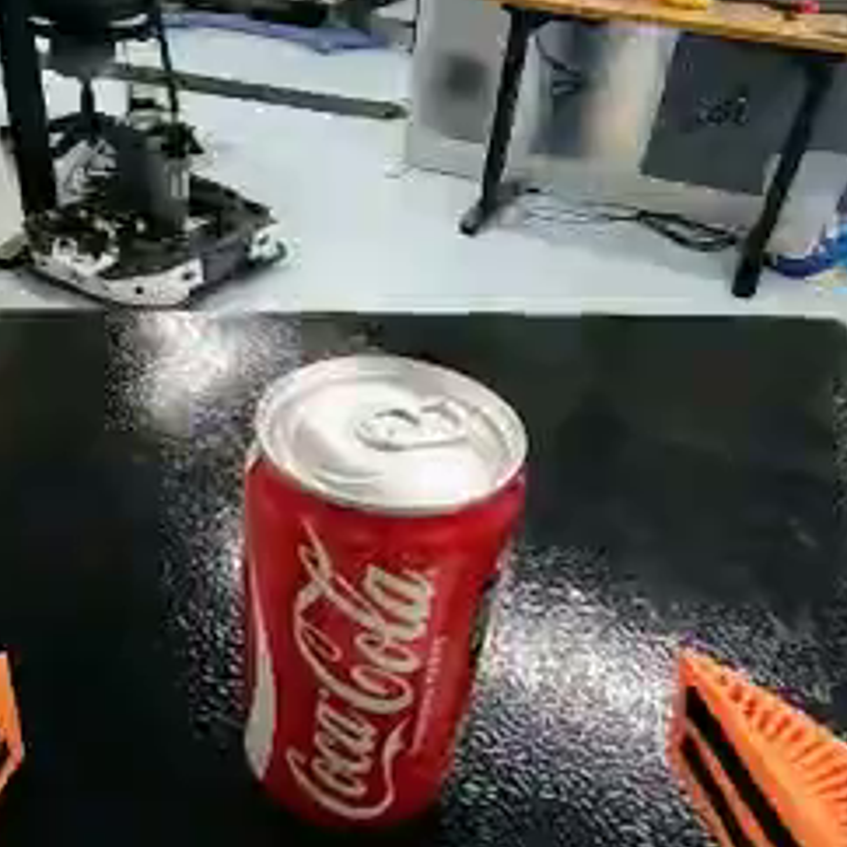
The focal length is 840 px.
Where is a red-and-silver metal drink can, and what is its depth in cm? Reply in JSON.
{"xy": [379, 596], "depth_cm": 16.5}
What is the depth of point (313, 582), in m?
0.167
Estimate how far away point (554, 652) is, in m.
0.266
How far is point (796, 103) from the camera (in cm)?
263.9
